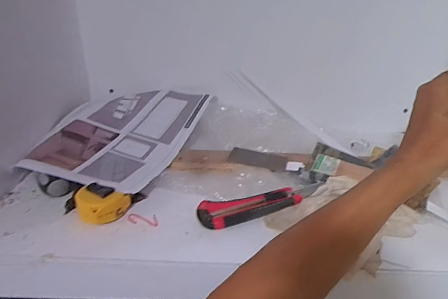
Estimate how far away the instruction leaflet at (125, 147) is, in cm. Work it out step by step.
Opposite edges: (16, 166), (212, 95)
Actual span across the line of sight ≈ 34.9 cm
Apparent span = √((212 - 16)² + (166 - 95)²) = 208 px
Focal length ≈ 350 px
Distance from the camera = focal length · actual span / apparent span = 350 · 34.9 / 208 = 58.7 cm
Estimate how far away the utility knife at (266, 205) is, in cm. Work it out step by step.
Opposite edges: (195, 211), (314, 191)
Actual span across the line of sight ≈ 16.5 cm
Apparent span = √((314 - 195)² + (211 - 191)²) = 121 px
Distance from the camera = focal length · actual span / apparent span = 350 · 16.5 / 121 = 47.7 cm
